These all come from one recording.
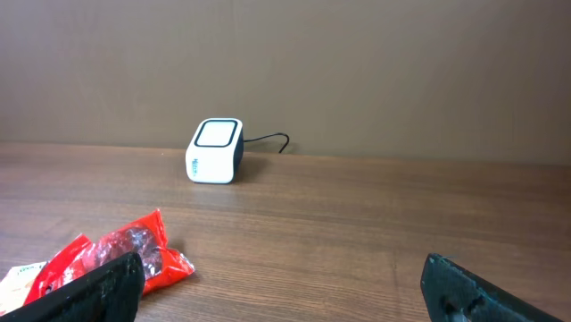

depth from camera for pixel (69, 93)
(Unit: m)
0.685 m
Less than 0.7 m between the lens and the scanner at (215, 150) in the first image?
Yes
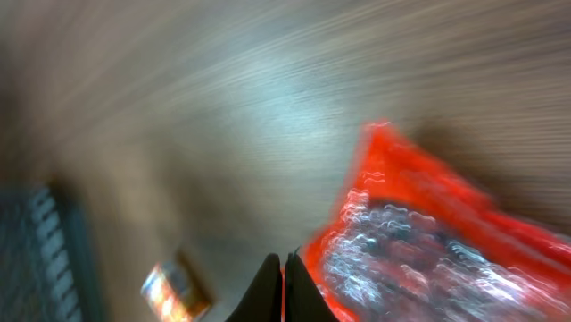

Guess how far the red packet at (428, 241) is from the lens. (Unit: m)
0.152 m
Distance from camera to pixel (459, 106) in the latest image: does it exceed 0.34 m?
No
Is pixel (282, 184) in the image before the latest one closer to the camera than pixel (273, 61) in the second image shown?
No
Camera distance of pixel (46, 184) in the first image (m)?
0.544 m
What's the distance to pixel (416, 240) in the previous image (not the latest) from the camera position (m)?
0.379 m
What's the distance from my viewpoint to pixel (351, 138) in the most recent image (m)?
0.182 m
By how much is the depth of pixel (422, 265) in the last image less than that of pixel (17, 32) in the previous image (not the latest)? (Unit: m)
0.487 m
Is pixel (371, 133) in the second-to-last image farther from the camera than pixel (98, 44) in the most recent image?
Yes
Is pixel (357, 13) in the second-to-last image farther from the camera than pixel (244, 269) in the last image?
Yes
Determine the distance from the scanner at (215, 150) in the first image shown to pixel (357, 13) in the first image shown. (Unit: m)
0.350 m
